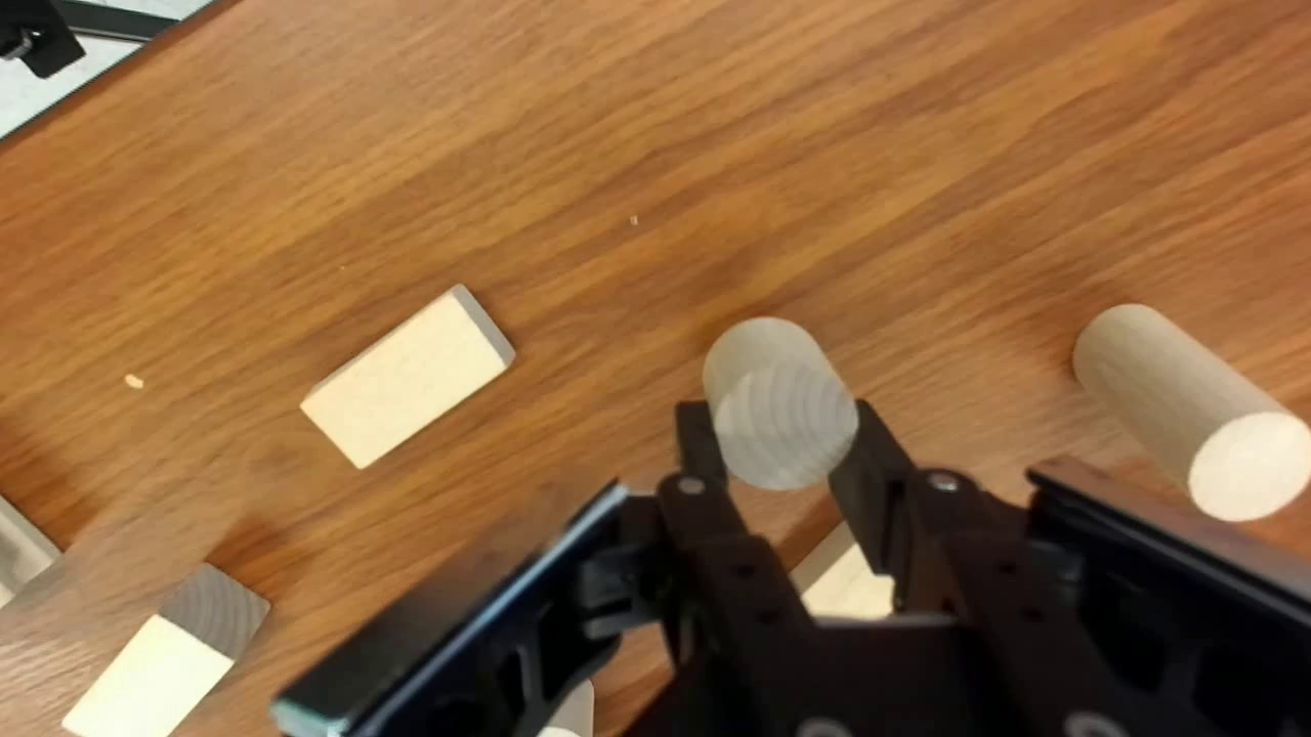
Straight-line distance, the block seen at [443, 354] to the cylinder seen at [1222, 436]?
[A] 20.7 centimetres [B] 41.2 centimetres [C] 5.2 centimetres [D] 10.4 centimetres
[A] 20.7 centimetres
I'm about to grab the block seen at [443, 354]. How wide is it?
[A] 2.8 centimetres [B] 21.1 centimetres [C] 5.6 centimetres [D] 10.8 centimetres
[A] 2.8 centimetres
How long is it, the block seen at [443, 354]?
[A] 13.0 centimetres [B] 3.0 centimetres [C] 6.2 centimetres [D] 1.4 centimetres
[C] 6.2 centimetres
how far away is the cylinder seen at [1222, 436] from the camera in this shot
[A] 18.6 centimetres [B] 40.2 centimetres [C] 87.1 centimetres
[A] 18.6 centimetres
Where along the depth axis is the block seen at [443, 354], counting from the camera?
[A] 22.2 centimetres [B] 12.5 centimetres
[A] 22.2 centimetres
